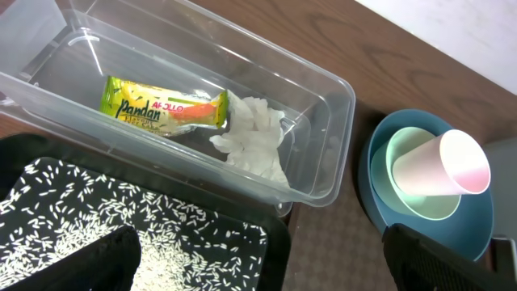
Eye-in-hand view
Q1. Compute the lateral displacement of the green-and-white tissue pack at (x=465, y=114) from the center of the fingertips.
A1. no green-and-white tissue pack visible

Q2. After a 40 centimeters push forward along its pointing axis, is the end effector still shy of the wrapper at (x=161, y=107)?
A2. no

Q3. Please say whether the tub at (x=323, y=105) lies to the right of the robot's hand.
A3. yes

